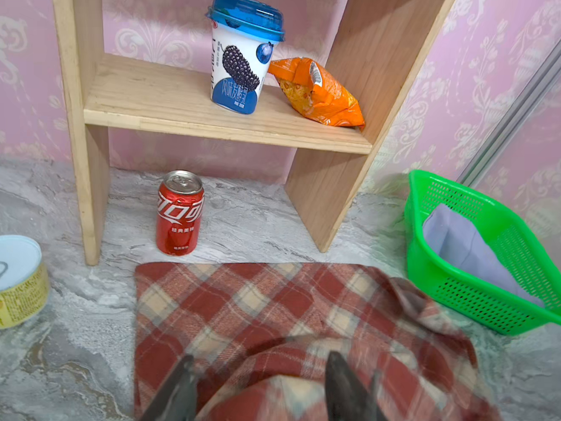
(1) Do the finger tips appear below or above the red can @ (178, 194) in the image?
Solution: below
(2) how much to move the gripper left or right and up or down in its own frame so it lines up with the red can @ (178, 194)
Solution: left: 113 mm, then down: 78 mm
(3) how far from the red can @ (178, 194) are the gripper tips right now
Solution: roughly 321 mm
